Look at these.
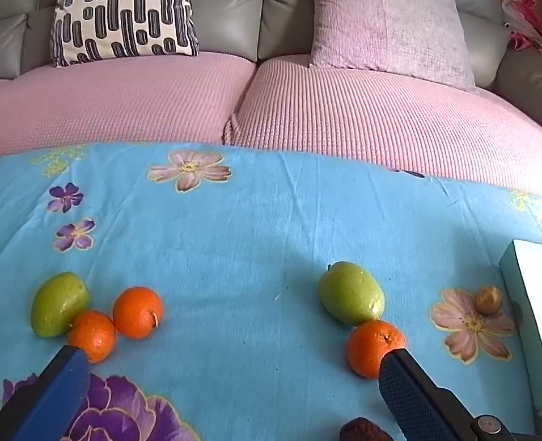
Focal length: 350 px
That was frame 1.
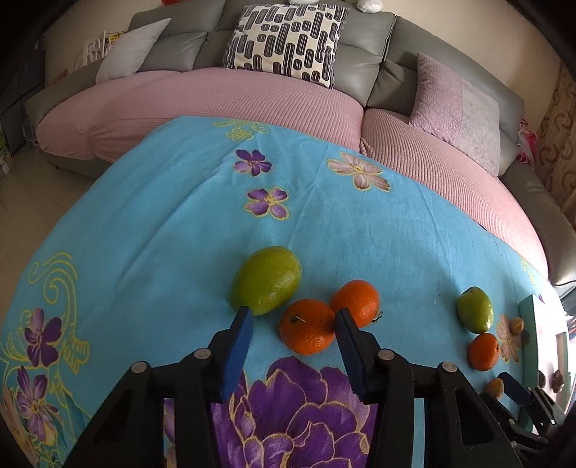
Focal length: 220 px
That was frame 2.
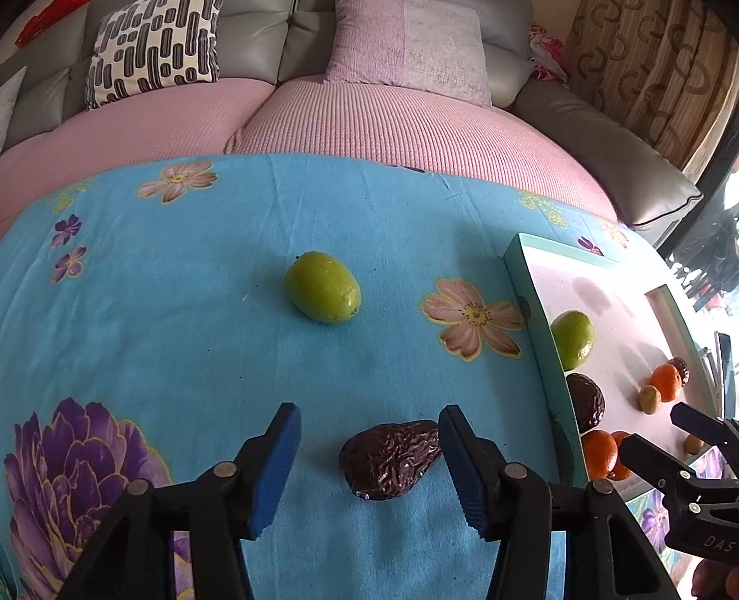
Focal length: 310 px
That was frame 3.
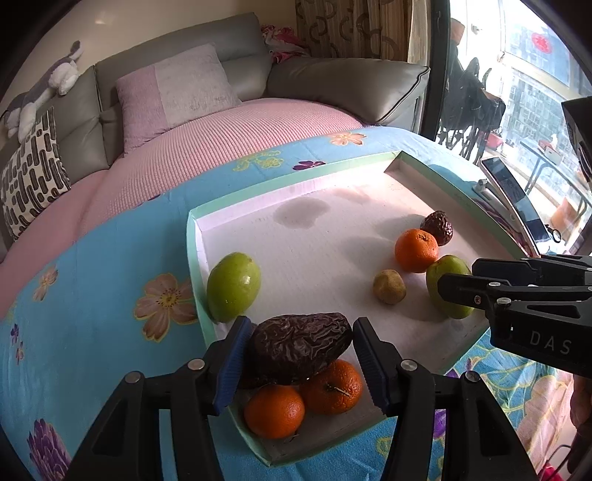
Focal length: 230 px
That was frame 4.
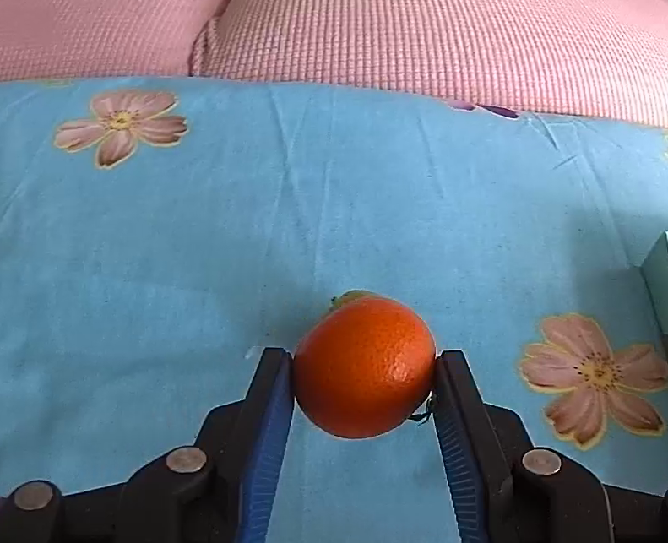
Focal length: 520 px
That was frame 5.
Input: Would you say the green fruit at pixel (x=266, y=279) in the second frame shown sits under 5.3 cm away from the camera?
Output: Nope
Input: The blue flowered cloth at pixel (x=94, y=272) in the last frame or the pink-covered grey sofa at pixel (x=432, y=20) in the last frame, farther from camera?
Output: The pink-covered grey sofa
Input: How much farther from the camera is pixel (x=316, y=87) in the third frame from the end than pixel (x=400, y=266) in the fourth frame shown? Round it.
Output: 36 cm
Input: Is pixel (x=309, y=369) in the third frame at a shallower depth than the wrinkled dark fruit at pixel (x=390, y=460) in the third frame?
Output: Nope
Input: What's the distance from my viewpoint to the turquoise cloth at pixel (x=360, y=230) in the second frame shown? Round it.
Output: 20 cm
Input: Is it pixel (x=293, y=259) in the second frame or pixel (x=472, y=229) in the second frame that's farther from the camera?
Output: Pixel (x=472, y=229) in the second frame
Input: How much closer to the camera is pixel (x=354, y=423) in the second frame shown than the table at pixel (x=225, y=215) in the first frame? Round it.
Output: 21 cm
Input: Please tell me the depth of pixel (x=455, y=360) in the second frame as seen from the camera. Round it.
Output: 14 cm
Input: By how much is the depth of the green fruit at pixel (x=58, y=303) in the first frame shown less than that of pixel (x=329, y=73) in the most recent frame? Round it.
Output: 20 cm
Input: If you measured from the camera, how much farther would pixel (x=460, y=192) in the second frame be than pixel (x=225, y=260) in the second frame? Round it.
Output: 19 cm
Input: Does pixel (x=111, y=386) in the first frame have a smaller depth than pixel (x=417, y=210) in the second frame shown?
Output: Yep
